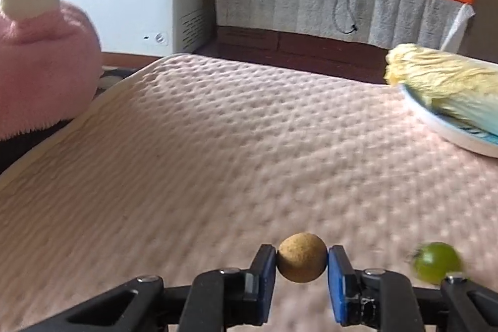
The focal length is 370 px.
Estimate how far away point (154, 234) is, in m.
0.227
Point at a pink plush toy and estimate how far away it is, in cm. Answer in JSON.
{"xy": [7, 66], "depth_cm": 22.8}
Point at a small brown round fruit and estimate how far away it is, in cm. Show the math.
Position in the image: (302, 260)
Opposite edges: (302, 233), (302, 282)
Size in the image = 282 − 233 = 49 px
Real size ≈ 2.1 cm
Distance from the camera = focal length × real size / size in the image = 370 × 2.1 / 49 = 15.9 cm
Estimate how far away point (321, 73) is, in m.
1.760
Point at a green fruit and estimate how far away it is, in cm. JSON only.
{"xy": [436, 258], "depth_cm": 21.3}
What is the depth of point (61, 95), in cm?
27.5
